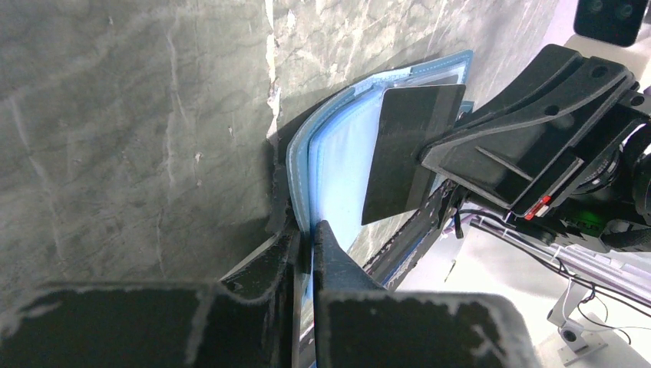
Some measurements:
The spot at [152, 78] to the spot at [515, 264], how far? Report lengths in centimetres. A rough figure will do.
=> Approx. 115 cm
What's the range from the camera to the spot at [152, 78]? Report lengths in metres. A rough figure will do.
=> Approx. 0.08 m
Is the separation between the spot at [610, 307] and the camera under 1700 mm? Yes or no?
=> Yes
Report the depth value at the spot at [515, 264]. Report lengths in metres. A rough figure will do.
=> Approx. 1.01 m
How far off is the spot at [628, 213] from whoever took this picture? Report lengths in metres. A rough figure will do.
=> Approx. 0.27 m
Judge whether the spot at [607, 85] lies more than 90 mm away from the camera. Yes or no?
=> Yes
